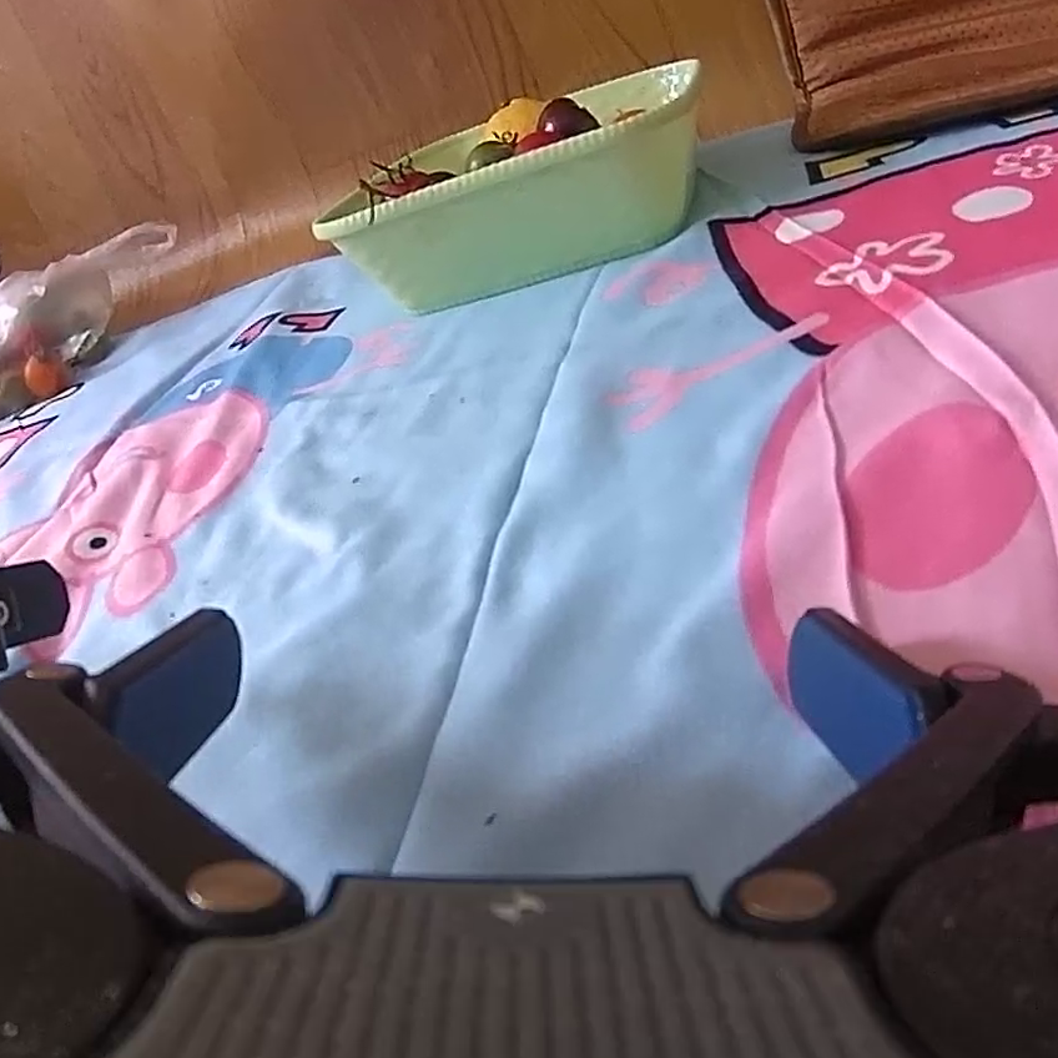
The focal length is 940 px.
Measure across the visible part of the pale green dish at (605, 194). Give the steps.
True size ~ 15.1 cm
Opposite edges: (344, 253), (696, 144)
Size in pixels = sqrt((696 - 344)**2 + (253 - 144)**2) = 368 px
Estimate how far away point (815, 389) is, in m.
0.223
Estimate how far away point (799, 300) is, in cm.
26.9
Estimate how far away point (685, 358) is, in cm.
26.7
